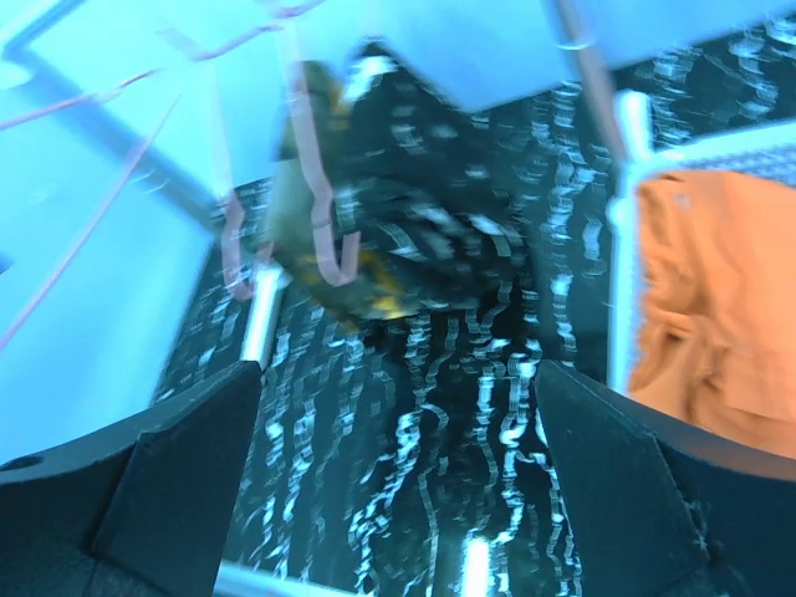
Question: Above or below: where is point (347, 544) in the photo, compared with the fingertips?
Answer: Below.

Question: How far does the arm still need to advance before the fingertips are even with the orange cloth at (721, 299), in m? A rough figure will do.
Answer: Roughly 0.18 m.

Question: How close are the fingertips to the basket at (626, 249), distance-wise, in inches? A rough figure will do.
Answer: Roughly 14 in.

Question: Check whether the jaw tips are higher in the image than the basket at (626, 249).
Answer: No.

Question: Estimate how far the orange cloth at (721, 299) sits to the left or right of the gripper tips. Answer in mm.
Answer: 271 mm to the right.

